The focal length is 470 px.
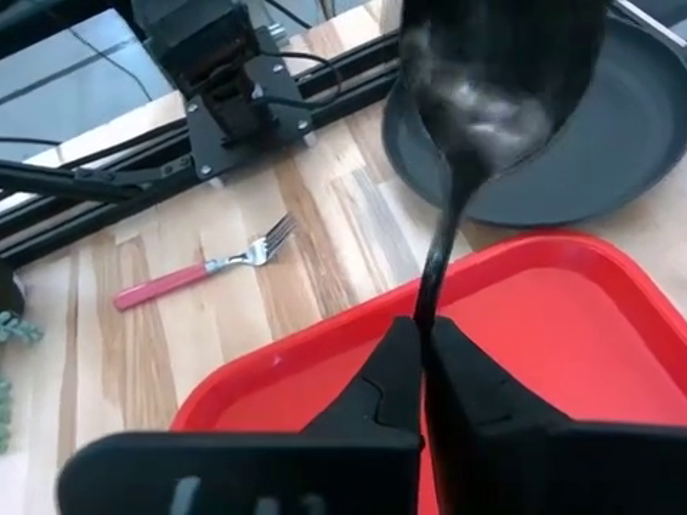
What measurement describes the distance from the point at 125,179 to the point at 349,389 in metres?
0.471

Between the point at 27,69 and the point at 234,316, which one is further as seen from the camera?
the point at 27,69

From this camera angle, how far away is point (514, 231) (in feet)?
1.186

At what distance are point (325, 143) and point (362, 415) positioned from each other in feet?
1.433

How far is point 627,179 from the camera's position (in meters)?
0.341

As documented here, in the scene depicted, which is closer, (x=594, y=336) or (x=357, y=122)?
(x=594, y=336)

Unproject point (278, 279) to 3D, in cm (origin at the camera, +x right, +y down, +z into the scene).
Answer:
(-5.6, 1.9, 40.6)

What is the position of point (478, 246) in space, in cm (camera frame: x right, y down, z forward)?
(10.8, -0.8, 36.5)

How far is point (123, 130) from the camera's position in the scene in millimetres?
581

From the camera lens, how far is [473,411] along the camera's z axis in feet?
0.205

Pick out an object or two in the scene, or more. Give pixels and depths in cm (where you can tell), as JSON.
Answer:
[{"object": "spoon", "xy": [477, 86]}, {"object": "plate", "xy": [620, 130], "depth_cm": 37.4}]

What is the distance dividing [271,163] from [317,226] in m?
0.104

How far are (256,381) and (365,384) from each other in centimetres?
29.9

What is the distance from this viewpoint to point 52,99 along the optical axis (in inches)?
84.06

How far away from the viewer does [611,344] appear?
29.7 centimetres

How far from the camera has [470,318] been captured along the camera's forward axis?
33.4 cm

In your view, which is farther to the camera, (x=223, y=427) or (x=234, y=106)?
(x=234, y=106)

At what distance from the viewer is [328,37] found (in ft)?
1.816
